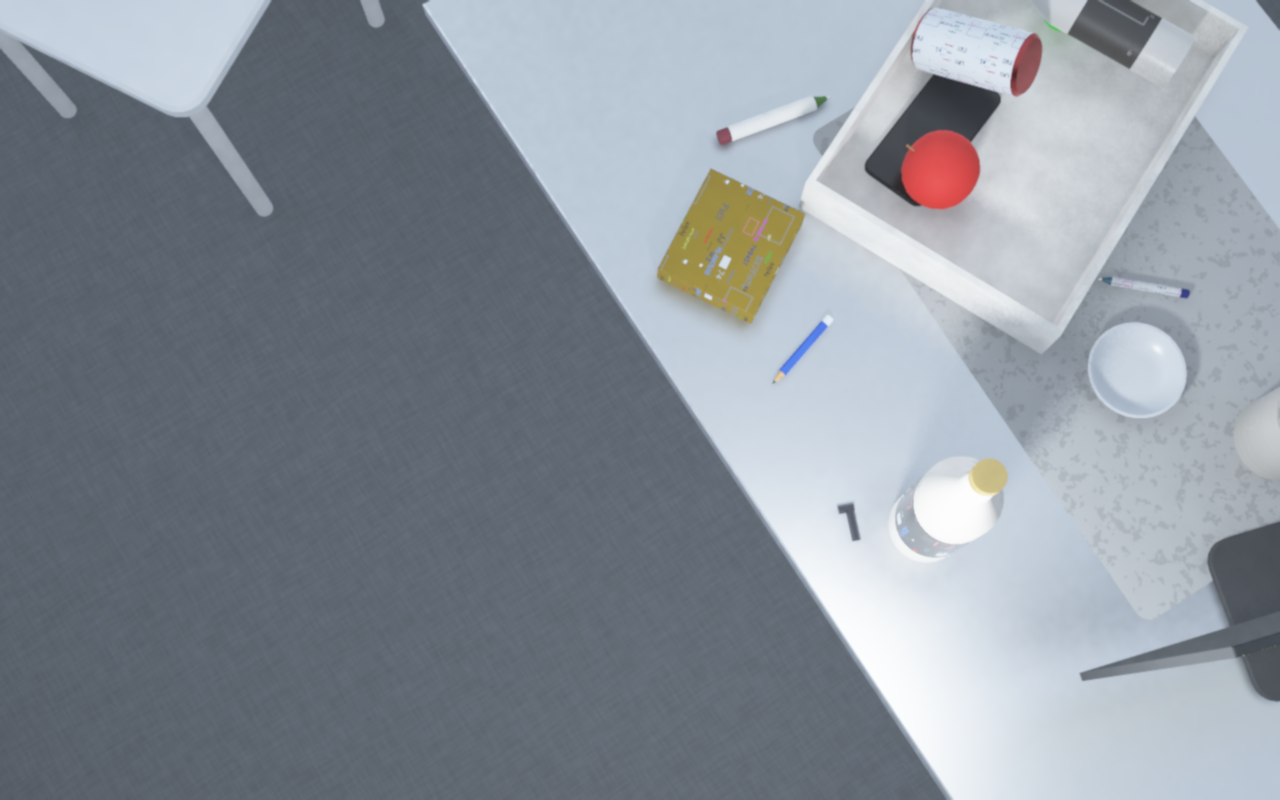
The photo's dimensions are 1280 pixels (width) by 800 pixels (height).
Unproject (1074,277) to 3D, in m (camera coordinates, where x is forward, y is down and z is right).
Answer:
(1.671, -0.130, 0.461)

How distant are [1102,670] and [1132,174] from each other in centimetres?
58.6

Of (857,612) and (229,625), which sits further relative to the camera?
(229,625)

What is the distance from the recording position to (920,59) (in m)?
1.66

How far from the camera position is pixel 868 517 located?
161.8 centimetres

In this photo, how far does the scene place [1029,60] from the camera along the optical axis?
161.1 centimetres

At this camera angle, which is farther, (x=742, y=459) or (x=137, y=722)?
(x=137, y=722)

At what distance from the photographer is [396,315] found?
2572 millimetres

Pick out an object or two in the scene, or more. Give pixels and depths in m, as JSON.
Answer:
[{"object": "pen", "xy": [1146, 286], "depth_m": 1.662}, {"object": "bottle", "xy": [948, 507], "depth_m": 1.400}]

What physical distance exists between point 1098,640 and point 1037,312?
345 mm

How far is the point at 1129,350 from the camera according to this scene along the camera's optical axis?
1.65 metres

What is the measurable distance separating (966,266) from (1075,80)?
0.25 m

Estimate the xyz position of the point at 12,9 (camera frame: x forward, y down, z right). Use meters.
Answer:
(2.188, -0.542, -0.871)

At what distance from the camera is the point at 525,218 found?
2.61 metres

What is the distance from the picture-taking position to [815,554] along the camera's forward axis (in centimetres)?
161.0

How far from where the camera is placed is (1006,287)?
166.8 cm

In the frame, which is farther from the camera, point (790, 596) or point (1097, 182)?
point (790, 596)

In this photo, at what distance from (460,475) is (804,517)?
1006 mm
